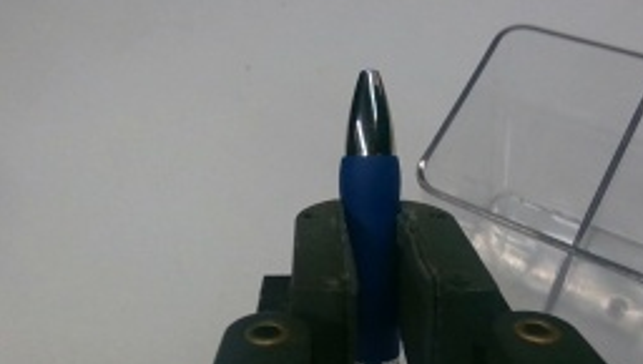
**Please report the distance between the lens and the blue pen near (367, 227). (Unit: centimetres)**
Close to 9.5 centimetres.

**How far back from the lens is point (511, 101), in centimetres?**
17.4 centimetres, roughly.

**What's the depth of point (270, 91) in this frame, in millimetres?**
I'd say 312 millimetres.

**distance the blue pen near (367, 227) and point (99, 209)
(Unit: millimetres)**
Estimated: 244 millimetres.

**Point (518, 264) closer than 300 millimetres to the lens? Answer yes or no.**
yes

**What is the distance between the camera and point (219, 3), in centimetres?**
Estimated at 36.1 centimetres.

